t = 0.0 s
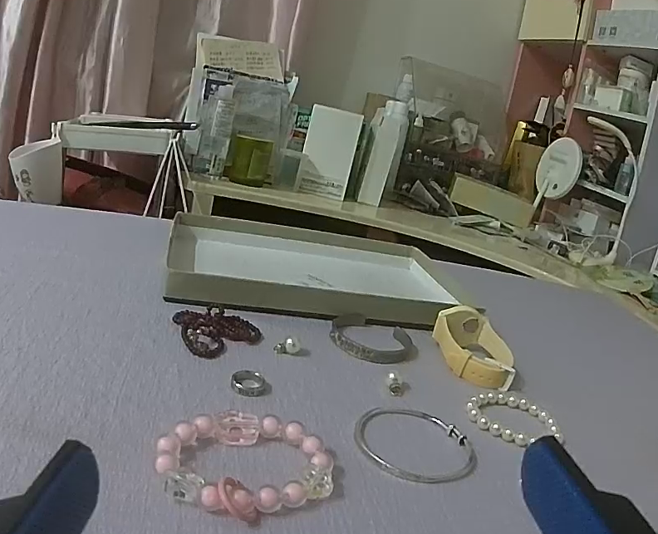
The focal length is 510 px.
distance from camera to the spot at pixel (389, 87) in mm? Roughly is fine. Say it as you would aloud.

One thousand three hundred seventy-one millimetres.

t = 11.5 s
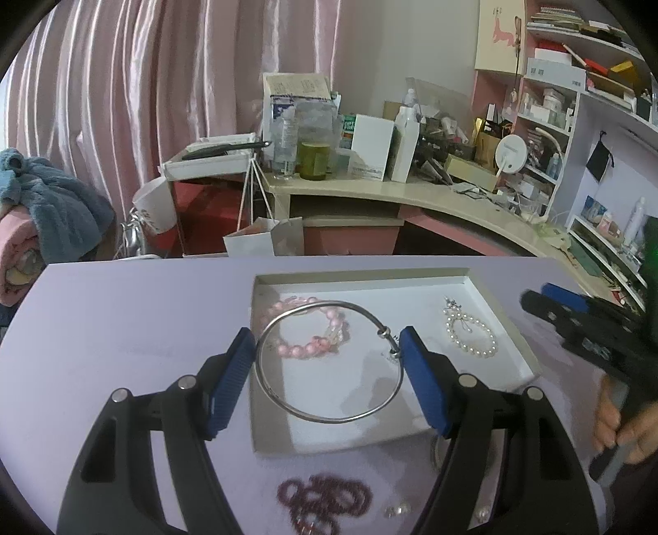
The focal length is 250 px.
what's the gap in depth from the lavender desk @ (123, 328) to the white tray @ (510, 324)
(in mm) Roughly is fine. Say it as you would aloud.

Thirty-seven millimetres.

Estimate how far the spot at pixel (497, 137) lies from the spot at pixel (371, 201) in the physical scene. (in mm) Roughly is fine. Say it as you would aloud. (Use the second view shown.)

Seven hundred three millimetres.

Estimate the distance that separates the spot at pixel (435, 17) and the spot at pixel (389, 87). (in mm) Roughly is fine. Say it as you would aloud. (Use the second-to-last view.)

Two hundred sixty millimetres.

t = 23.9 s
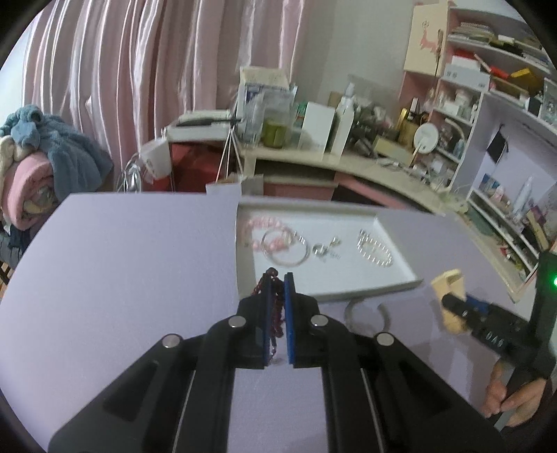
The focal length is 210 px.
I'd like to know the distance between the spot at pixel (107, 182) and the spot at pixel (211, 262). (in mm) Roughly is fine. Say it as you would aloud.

One thousand twenty-one millimetres.

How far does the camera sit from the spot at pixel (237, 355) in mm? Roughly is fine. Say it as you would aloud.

Sixty-four millimetres.

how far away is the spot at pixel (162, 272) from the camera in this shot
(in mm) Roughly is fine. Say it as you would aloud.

Two hundred sixty-four millimetres.

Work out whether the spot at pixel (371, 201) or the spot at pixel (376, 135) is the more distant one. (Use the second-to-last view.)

The spot at pixel (371, 201).

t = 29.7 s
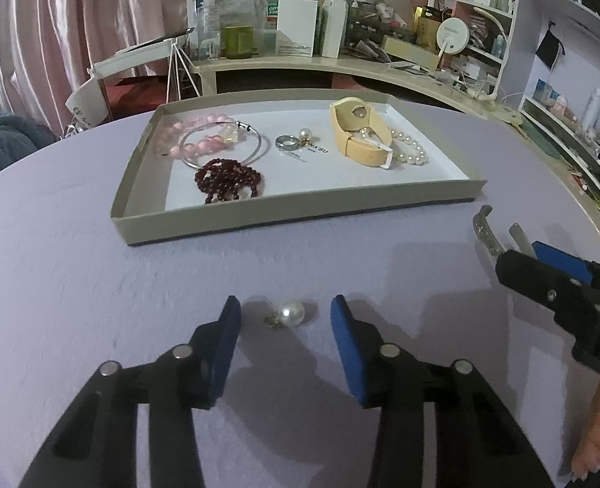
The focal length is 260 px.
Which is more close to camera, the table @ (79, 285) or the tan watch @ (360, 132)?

The table.

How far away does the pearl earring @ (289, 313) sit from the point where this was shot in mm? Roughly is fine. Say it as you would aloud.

One hundred twenty-one millimetres.

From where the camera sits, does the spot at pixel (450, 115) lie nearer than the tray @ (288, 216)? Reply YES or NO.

NO.

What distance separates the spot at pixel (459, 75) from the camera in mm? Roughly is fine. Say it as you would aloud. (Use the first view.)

One thousand three hundred forty-eight millimetres.

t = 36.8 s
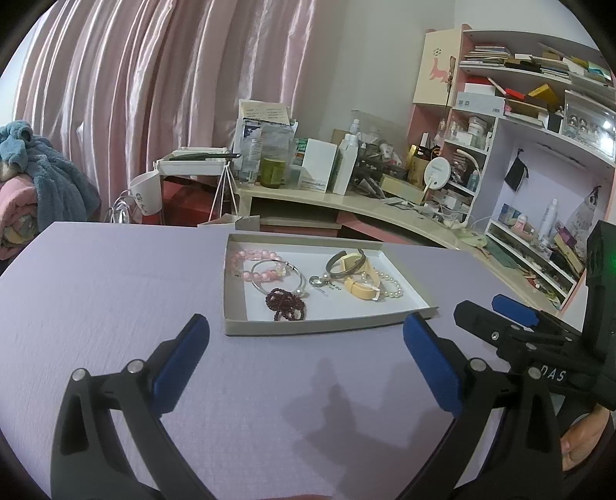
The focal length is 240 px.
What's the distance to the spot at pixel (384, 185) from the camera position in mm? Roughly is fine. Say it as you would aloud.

One thousand ten millimetres.

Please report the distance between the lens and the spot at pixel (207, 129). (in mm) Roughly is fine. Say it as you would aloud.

Eight hundred thirty-four millimetres.

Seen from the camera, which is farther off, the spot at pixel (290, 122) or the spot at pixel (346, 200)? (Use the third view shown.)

The spot at pixel (346, 200).

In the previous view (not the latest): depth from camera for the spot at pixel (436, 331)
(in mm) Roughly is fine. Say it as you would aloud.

One hundred twenty-seven millimetres.

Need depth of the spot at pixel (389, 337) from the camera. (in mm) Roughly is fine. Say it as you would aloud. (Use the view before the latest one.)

One hundred twenty-four millimetres.

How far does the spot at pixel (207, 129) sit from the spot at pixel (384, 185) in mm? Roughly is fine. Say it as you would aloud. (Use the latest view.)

Eight hundred twenty millimetres.

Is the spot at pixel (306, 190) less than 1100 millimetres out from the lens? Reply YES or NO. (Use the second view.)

YES.

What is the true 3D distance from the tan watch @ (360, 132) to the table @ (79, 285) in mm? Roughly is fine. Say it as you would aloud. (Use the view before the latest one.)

Two hundred eighty-seven millimetres.

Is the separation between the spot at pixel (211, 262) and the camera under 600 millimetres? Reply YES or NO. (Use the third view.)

YES.

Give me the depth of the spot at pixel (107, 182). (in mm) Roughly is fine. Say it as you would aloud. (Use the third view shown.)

Eight hundred fifty-one millimetres.

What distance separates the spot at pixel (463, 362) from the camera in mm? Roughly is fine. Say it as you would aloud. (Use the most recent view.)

Sixty-seven millimetres.

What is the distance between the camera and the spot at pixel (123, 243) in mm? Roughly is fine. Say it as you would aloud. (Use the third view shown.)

Two hundred eighty-six millimetres.

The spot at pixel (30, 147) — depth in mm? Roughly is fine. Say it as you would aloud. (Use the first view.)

Seven hundred thirty-eight millimetres.

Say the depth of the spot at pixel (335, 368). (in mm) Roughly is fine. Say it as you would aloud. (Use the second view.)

Two hundred twenty-two millimetres.

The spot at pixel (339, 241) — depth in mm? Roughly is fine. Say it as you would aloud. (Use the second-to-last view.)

One hundred sixty-two millimetres.

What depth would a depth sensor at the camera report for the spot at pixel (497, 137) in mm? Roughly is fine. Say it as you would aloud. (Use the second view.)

Seven hundred ninety-seven millimetres.

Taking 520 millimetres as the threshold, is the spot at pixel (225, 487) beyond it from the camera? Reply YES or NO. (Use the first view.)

NO.

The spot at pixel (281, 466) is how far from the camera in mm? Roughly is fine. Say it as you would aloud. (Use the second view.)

One hundred forty-six millimetres.

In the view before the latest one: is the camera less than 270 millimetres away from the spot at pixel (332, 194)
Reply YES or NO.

YES.

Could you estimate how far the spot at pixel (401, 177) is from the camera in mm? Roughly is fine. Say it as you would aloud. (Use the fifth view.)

One thousand one hundred forty-six millimetres.

